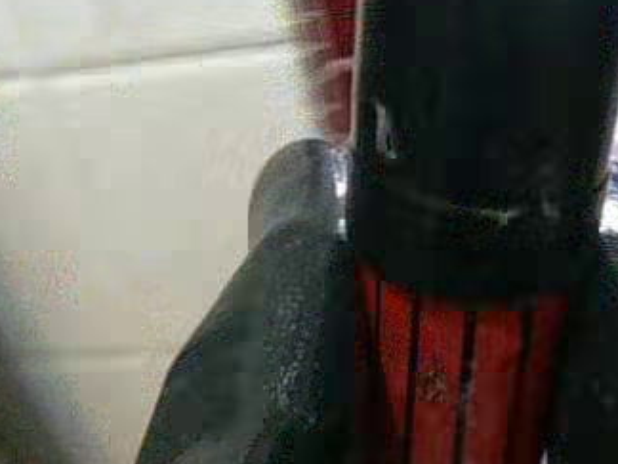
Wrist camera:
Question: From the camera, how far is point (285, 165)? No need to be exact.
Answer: ~100 mm.

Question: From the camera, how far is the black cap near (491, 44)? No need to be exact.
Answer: ~57 mm.

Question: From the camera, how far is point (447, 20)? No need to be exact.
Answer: ~57 mm.

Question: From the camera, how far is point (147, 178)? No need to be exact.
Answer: ~525 mm.

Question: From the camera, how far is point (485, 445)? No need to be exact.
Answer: ~75 mm.

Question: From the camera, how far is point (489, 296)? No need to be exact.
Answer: ~66 mm.

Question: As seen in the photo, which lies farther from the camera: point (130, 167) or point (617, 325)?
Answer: Point (130, 167).

